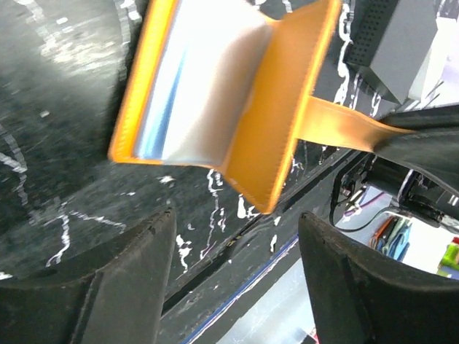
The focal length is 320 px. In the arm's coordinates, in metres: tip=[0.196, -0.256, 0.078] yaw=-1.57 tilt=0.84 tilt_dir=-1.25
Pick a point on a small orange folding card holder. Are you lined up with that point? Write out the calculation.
Small orange folding card holder: pixel (221, 108)
Where the gripper would land if lowered vertically: (155, 162)
Offset right in the image: about 0.039 m
Offset up in the image: about 0.026 m
Image right, in the arm's axes = (cos(yaw), sin(yaw)) = (cos(-1.57), sin(-1.57)) = (0.001, -1.000)
Image up, in the arm's axes = (-sin(yaw), cos(yaw)) = (1.000, 0.001)
Move = offset right * image right + offset up * image up = 0.039 * (0.001, -1.000) + 0.026 * (1.000, 0.001) = (0.026, -0.039) m
Goal = tip + move = (0.196, -0.256) + (0.026, -0.039) = (0.222, -0.295) m
Length of the move = sqrt(0.026^2 + (-0.039)^2) = 0.047 m
Lined up (within 0.02 m)? 0.047 >= 0.02, so no
